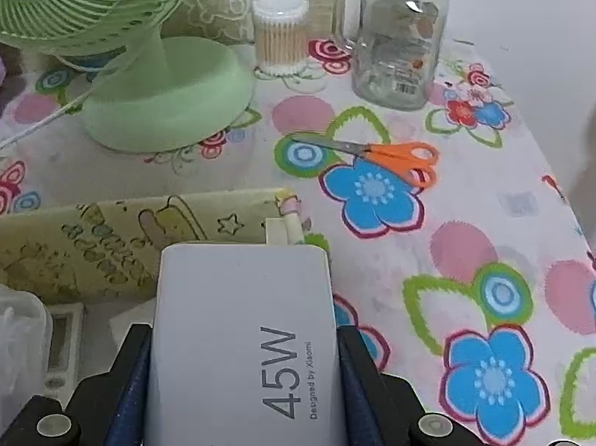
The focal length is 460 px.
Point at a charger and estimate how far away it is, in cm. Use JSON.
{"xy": [245, 392], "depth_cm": 9.7}
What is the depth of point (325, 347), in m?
0.103
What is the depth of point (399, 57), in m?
0.359
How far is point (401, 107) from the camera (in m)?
0.402
